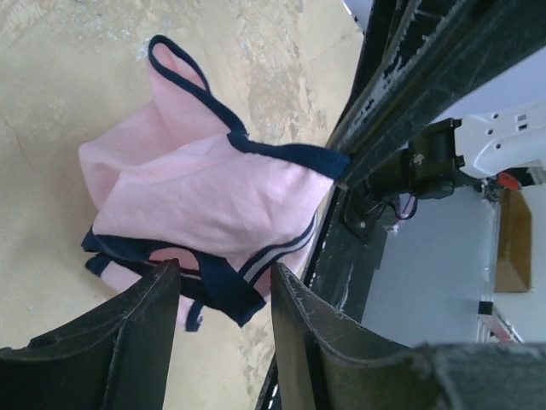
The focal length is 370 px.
Prompt: If you measured from the camera, would the point at (320, 32) or the point at (216, 127) be closer? Answer in JSON.
Response: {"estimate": "point at (216, 127)"}

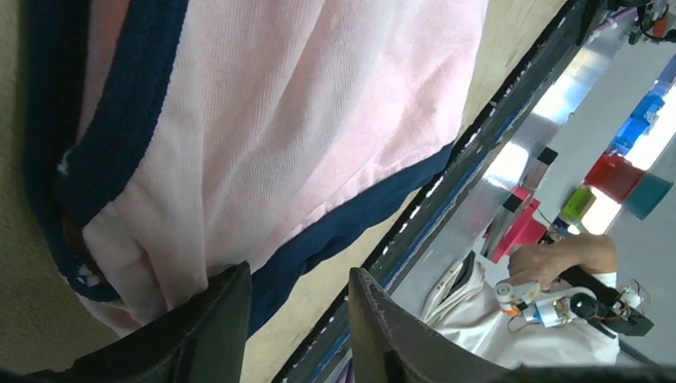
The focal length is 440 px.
Prompt: If you measured from the camera, would the point at (360, 207) or the point at (578, 67) be closer? Answer in JSON.
Response: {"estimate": "point at (360, 207)"}

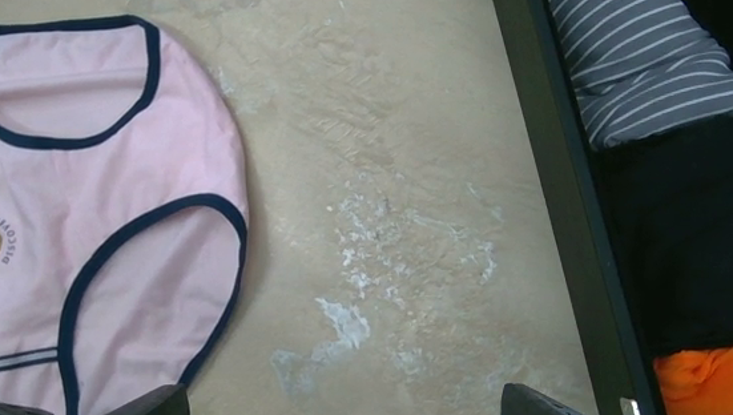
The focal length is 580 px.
Prompt: If you measured from the camera, would the point at (135, 343) or the point at (637, 17) be closer? Answer in JSON.
Response: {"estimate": "point at (637, 17)"}

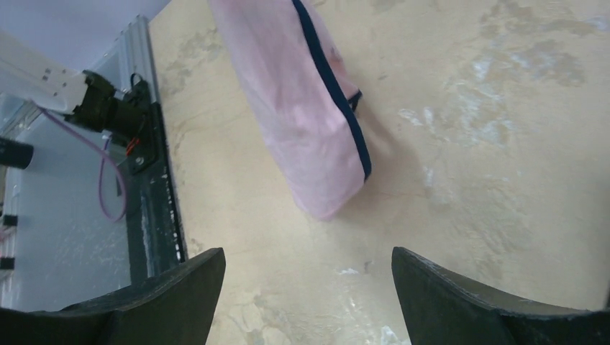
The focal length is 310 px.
Prompt: If you measured from the camera, would the point at (555, 64) or the point at (129, 222) be closer? Answer in JSON.
Response: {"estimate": "point at (555, 64)"}

